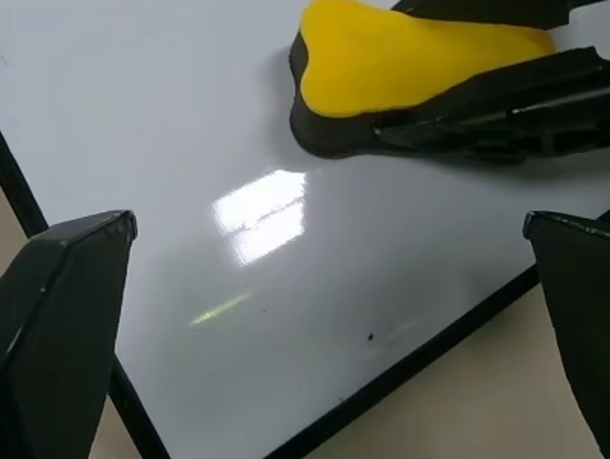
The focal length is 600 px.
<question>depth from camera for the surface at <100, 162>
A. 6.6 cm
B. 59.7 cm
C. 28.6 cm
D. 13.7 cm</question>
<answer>D</answer>
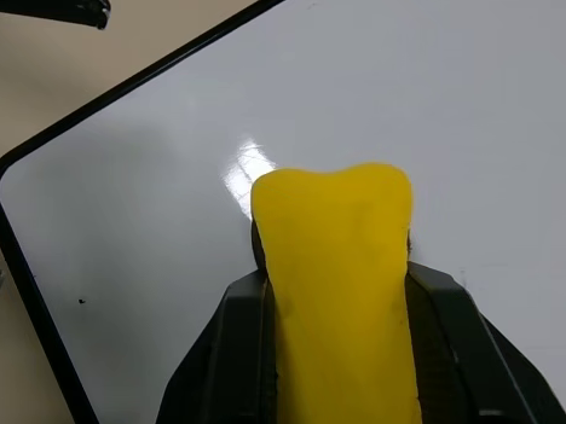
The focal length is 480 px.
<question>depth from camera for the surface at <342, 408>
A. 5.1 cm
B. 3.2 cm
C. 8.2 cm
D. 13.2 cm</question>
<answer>C</answer>
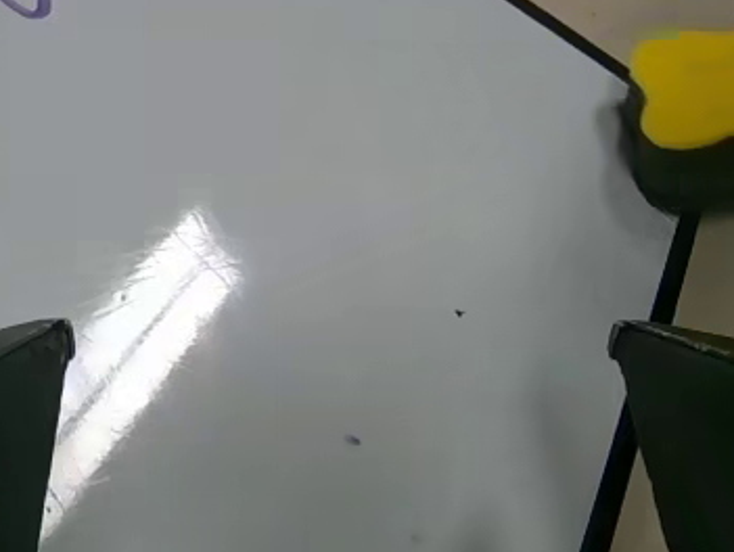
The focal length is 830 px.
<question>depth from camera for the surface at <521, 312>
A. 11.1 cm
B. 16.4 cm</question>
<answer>B</answer>
